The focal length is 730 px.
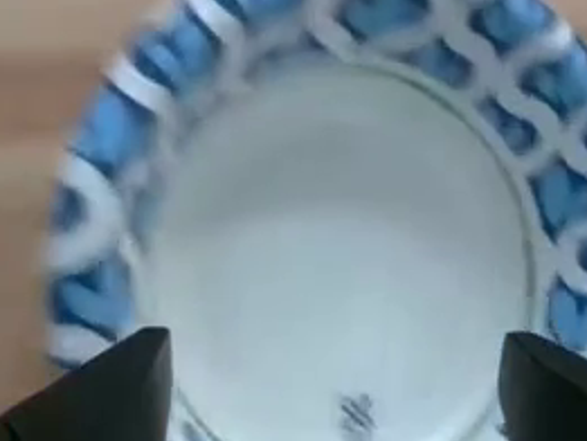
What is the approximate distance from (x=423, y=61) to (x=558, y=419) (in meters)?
0.16

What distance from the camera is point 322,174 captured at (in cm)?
23.0

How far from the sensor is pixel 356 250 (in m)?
0.23

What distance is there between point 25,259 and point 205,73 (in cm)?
7.0

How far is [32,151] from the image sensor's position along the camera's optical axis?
19.8 centimetres

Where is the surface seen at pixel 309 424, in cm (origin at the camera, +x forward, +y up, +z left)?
(22.2, -6.3, -0.5)

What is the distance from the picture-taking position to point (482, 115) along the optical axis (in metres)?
0.24

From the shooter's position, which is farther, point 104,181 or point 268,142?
point 268,142

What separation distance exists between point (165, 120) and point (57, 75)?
0.04m

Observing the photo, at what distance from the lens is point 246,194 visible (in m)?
0.22

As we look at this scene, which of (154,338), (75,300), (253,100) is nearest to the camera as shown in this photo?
(154,338)

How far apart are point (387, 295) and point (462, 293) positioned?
2.8 cm

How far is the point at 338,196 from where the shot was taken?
0.23 m

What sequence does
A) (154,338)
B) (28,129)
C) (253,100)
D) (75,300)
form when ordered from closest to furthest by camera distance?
1. (154,338)
2. (75,300)
3. (28,129)
4. (253,100)

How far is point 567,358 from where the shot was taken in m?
0.09

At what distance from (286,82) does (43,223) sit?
8.4 cm

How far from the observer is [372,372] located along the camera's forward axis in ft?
0.76

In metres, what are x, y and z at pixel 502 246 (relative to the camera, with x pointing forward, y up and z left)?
(0.250, -0.009, -0.071)

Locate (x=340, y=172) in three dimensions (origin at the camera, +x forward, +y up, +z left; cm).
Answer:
(23.2, 1.5, -1.5)

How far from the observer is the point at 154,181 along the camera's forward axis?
0.20 metres

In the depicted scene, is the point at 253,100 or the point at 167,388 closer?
the point at 167,388

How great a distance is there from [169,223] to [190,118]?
32mm
